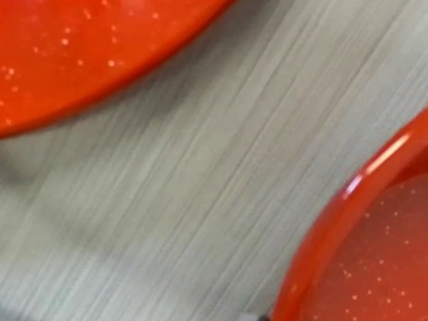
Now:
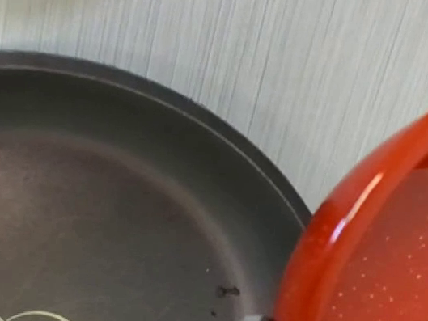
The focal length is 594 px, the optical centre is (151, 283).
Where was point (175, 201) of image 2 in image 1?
out of view
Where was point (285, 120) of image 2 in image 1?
out of view
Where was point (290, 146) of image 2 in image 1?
out of view
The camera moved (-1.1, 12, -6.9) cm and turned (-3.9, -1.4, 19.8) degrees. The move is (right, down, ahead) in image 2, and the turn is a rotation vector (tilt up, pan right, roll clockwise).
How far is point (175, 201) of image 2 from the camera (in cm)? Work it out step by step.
Match in image 1: out of view, so can't triangulate
Estimated depth ~ 30.2 cm
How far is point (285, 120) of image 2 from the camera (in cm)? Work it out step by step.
Match in image 1: out of view, so can't triangulate
Estimated depth ~ 29.8 cm
